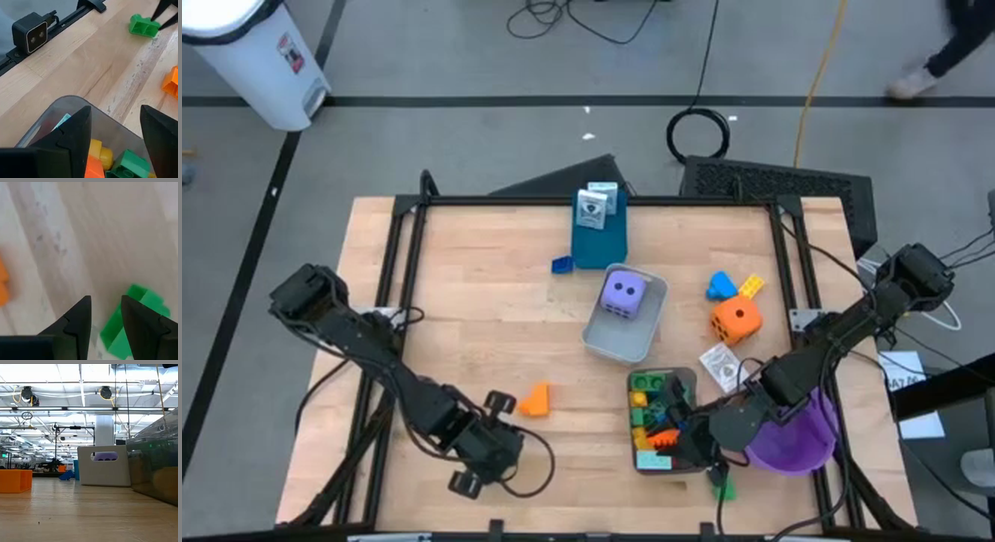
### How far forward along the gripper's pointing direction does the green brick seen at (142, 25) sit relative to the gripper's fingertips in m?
approx. 0.31 m

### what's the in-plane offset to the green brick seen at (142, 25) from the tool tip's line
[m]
0.08 m right / 0.04 m up

